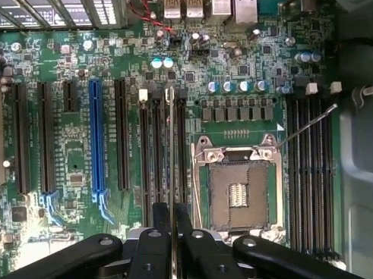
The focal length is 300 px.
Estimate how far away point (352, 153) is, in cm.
24.6
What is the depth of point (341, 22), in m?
0.248
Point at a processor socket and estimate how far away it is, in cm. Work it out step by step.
Position in the image: (238, 193)
Edges: (236, 146), (238, 231)
Span in the image = √((238 − 236)² + (231 − 146)²) = 85 px
Physical span ≈ 7.1 cm
Distance = focal length × physical span / span in the image = 300 × 7.1 / 85 = 25.1 cm
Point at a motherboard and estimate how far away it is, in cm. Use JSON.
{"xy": [71, 156], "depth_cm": 24.6}
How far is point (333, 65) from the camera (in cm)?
25.4
